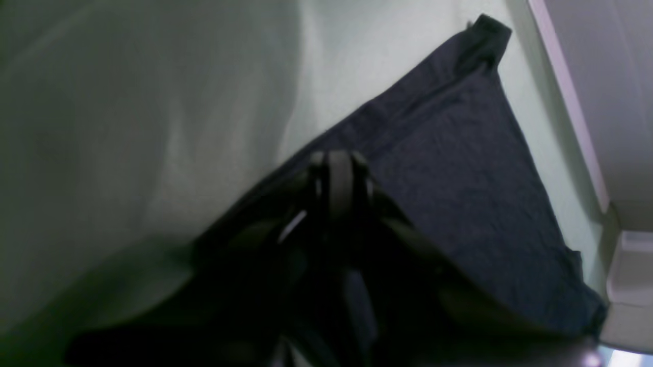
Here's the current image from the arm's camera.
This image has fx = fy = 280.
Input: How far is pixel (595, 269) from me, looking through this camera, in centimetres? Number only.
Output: 54.4
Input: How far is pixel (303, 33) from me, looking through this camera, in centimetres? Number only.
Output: 23.5
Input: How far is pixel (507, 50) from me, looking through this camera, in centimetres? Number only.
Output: 40.8
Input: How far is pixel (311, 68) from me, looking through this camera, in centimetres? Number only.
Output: 23.8
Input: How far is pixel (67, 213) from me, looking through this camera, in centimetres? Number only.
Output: 15.5
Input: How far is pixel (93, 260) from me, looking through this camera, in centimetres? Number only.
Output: 16.0
